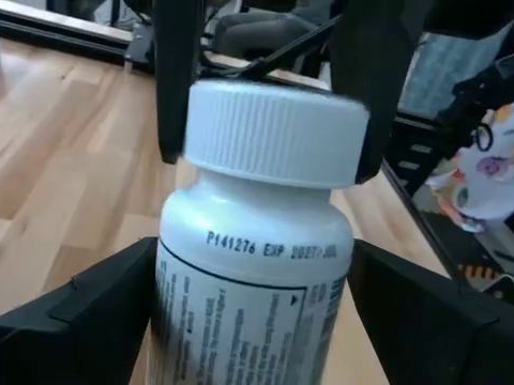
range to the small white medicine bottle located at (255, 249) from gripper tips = 0.035 meters
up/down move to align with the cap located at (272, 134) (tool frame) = up 0.042 meters
